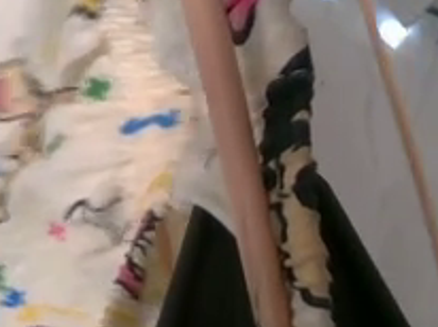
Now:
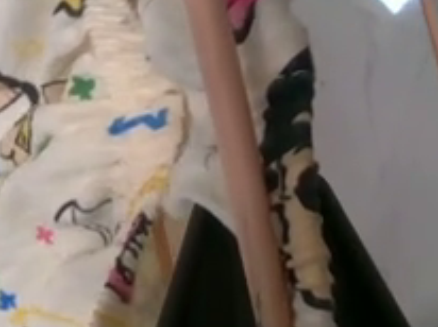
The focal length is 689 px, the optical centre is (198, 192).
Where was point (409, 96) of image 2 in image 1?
[408, 126]
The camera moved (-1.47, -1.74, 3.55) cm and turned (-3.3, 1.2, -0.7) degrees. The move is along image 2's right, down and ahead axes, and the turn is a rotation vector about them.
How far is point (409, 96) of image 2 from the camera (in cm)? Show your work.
In image 1: (408, 126)
Lens distortion: small
With the camera's turn undone = (408, 126) rotated by (3.3, -1.2, 0.7) degrees = (395, 89)
Shift in x = 395 − 409 = -14 px
Pixels from centre = 395 − 198 = 197 px
Depth = (focal length × move right − pixels from centre × move ahead) ÷ shift = (689 × (-1.47) − 197 × 3.55) ÷ (-14) = (-1012.83 − 699.35) ÷ (-14) = -1712.18 ÷ (-14) = 122.3 cm
